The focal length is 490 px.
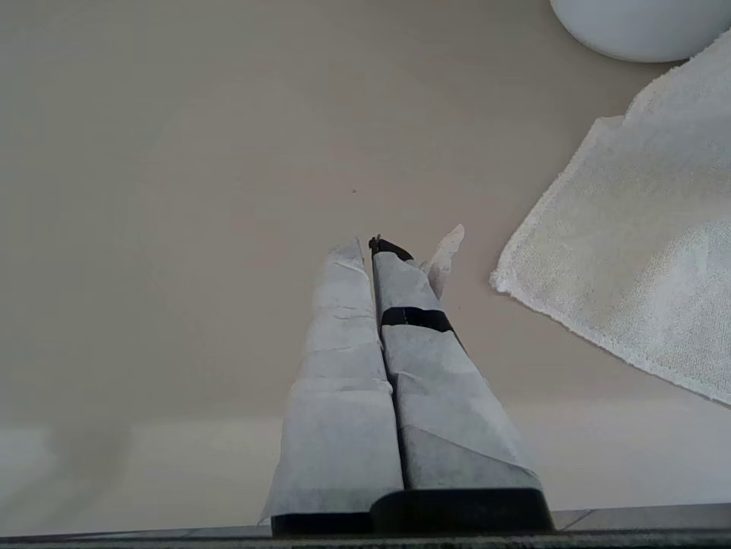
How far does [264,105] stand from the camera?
1.021 ft

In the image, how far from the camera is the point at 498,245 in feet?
0.93

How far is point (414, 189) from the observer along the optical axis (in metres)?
0.29

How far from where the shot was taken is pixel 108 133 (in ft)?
0.99

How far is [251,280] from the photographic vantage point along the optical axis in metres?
0.28

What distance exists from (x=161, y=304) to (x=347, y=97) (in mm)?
171

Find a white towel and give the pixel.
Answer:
(678,252)

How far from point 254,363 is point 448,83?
0.684 feet

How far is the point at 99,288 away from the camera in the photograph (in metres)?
0.28

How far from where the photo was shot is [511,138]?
0.992 ft

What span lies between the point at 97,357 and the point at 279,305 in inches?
4.20

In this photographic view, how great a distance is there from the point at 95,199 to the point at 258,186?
102 mm

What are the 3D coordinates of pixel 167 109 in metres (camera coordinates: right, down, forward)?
(-0.129, -0.107, 0.309)

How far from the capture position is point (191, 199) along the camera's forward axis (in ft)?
0.96

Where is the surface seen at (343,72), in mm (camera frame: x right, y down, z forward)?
(-15, -131, 316)
